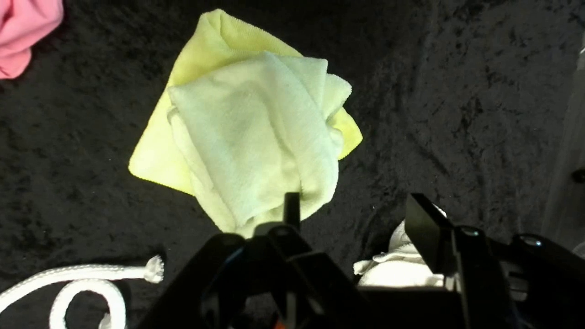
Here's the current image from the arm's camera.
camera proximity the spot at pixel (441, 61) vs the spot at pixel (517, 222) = spot at pixel (441, 61)
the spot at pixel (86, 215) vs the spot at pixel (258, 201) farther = spot at pixel (86, 215)
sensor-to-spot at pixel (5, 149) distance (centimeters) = 30
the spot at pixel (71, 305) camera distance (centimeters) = 36
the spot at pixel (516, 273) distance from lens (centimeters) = 11
